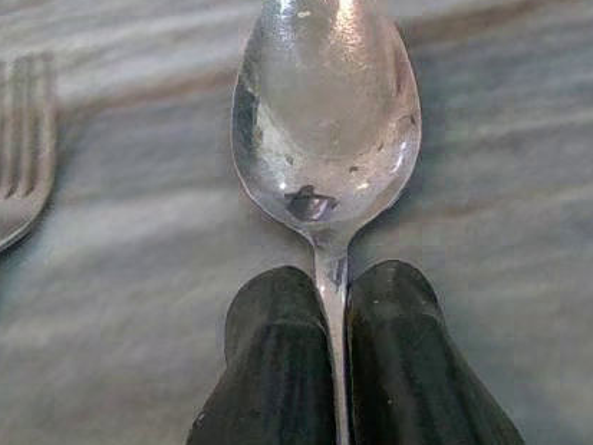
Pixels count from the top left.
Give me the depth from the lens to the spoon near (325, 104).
4.8 in
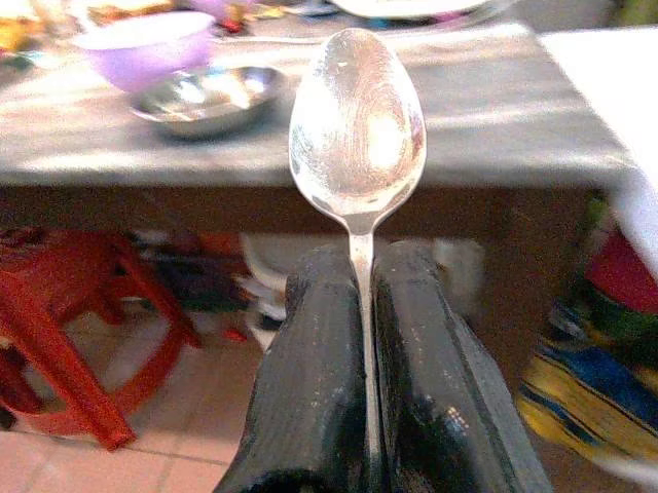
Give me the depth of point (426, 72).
17.3 in
